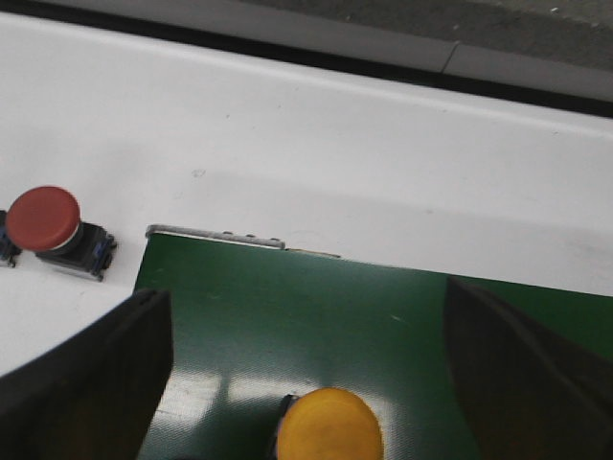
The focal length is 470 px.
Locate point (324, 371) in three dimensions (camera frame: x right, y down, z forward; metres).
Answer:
(0.009, 0.084, 0.245)

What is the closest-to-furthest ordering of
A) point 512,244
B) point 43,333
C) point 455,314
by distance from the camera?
point 455,314, point 43,333, point 512,244

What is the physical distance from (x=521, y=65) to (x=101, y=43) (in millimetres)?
347

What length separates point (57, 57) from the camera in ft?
1.291

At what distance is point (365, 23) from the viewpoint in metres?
0.357

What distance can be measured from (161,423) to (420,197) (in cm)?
23.8

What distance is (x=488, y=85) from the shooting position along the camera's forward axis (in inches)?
15.94

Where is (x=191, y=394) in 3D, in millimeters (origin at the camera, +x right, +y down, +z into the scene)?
(-58, 92, 236)

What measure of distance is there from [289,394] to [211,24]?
0.990 ft

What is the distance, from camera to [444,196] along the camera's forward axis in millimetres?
368

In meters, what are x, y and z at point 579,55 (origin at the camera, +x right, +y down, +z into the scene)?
(0.201, -0.113, 0.349)

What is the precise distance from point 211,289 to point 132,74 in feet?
0.743

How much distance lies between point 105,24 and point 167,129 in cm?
12.5

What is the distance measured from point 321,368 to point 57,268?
0.607 ft

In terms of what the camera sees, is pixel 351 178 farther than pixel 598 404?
Yes

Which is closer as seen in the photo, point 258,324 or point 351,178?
point 258,324

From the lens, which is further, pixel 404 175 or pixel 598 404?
pixel 404 175

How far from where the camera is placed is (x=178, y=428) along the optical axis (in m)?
0.230

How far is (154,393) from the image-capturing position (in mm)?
101

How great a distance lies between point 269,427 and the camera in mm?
232

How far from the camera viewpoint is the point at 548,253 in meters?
0.354

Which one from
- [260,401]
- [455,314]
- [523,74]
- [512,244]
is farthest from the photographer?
[523,74]

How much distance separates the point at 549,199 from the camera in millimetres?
373
